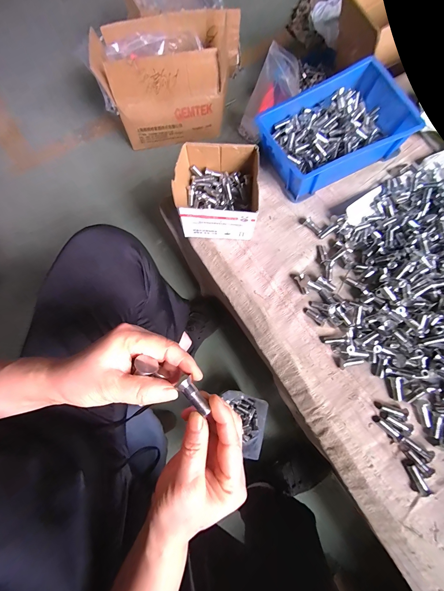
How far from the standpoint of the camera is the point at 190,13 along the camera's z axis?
809 mm

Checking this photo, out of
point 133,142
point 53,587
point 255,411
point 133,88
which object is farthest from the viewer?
point 133,142

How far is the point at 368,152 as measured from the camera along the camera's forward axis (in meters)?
0.447

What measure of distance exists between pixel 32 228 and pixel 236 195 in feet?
2.624

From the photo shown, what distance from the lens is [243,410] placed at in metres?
0.590

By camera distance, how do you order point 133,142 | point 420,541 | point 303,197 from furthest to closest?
point 133,142 > point 303,197 > point 420,541

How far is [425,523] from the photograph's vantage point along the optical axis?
33.1 cm

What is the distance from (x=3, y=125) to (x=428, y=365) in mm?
1661

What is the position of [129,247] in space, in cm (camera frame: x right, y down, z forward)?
(-13.6, -7.1, 37.1)

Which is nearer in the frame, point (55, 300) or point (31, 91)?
point (55, 300)

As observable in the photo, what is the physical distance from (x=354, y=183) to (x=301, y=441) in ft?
1.889

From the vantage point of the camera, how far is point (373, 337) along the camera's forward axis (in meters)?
0.400

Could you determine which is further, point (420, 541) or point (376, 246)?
point (376, 246)

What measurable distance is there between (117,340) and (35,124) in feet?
4.510

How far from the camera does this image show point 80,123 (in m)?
1.107

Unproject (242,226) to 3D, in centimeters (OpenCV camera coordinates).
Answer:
(3.6, -11.9, 43.6)

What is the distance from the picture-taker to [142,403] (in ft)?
0.661

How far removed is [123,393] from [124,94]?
0.962 metres

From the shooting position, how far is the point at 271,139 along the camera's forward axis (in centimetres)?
49.3

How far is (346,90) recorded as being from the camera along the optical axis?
491mm

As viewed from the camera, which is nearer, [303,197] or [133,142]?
[303,197]

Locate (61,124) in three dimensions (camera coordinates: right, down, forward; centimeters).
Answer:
(-70.3, -75.1, 110.1)
